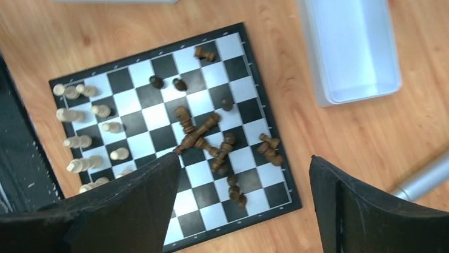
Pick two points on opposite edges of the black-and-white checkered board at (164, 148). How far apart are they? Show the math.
Actual span ≈ 28.1 cm
Edge pixels: (80, 176), (272, 114)
Span in the image = √((272 - 80)² + (176 - 114)²) = 202 px
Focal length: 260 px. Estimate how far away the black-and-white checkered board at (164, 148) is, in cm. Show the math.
Depth = focal length · actual span / span in the image = 260 · 28.1 / 202 = 36.2 cm
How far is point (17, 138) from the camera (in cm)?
36.8
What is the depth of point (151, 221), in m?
0.11
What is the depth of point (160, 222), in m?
0.12
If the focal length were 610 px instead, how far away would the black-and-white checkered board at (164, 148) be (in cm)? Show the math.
Depth = focal length · actual span / span in the image = 610 · 28.1 / 202 = 84.9 cm
